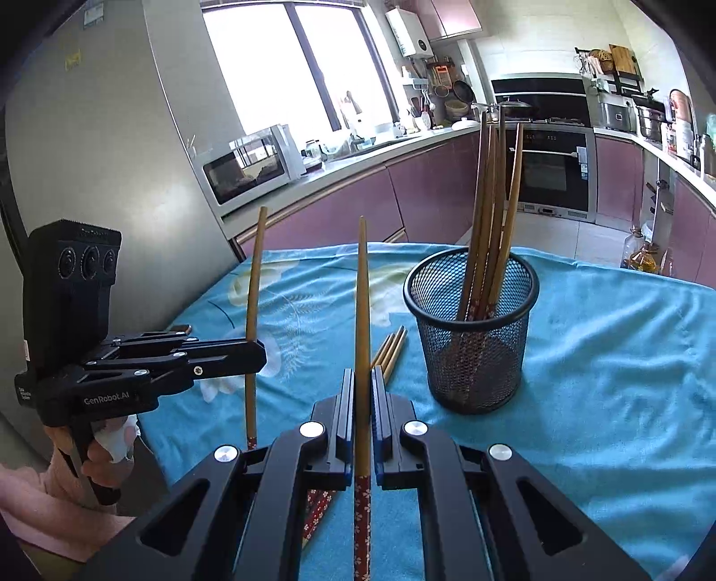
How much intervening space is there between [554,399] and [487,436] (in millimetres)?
64

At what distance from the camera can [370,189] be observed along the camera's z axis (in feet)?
3.45

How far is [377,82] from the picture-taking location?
1757mm

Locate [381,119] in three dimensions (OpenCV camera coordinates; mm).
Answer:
(183, -1596, 1897)

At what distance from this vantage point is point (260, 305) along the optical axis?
1.405 ft

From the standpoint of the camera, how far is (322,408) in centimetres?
9.5

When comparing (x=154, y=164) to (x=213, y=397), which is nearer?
(x=213, y=397)

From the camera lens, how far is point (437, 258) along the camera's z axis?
20.0 cm

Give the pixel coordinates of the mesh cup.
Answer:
[470,331]

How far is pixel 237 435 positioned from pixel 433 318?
22.4 centimetres

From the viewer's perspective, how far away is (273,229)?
2.648 feet

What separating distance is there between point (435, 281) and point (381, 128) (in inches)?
77.42

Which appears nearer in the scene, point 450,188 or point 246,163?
point 246,163

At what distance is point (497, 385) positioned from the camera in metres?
0.17

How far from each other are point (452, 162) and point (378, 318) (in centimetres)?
158.3

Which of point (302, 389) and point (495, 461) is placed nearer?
point (495, 461)

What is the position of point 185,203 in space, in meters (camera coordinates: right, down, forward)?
(-0.413, -0.252, 0.519)

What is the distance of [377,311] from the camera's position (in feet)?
1.08
